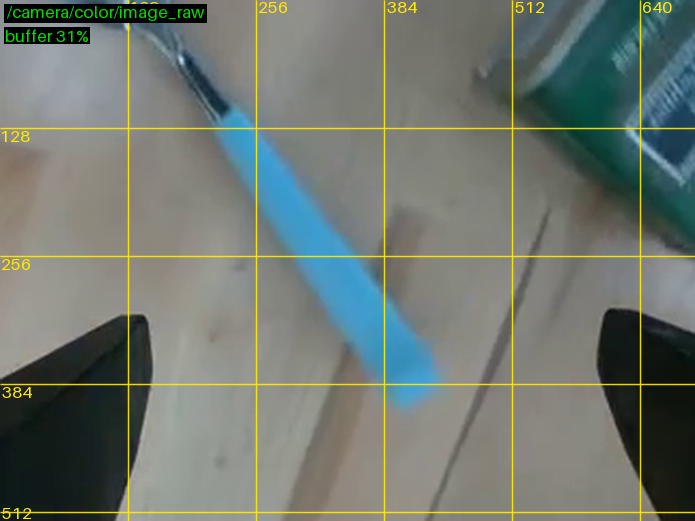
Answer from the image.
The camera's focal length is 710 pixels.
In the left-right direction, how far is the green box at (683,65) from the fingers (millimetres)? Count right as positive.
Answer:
71
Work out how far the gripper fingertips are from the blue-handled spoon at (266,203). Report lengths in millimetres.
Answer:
74
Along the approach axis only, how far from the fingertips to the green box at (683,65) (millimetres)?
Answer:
68
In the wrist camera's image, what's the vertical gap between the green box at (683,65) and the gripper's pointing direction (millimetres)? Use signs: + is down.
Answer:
-36
